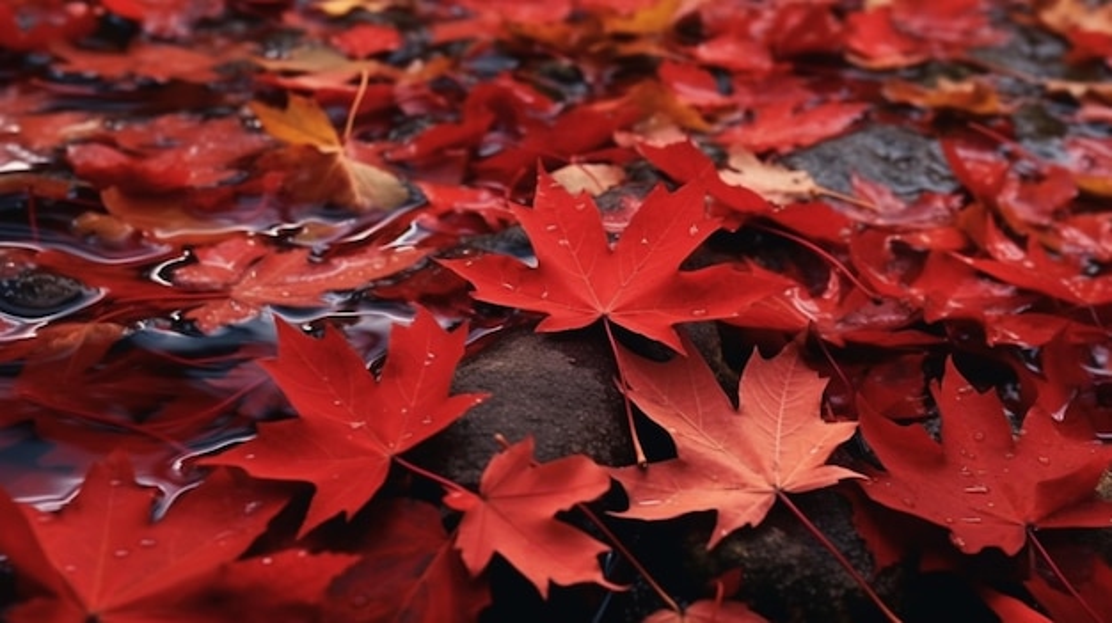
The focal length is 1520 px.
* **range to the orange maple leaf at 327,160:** 616 mm.
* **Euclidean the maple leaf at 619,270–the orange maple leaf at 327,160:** 185 mm.
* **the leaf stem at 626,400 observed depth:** 472 mm.
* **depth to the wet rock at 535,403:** 461 mm.
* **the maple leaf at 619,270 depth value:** 477 mm.
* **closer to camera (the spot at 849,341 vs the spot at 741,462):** The spot at 741,462.
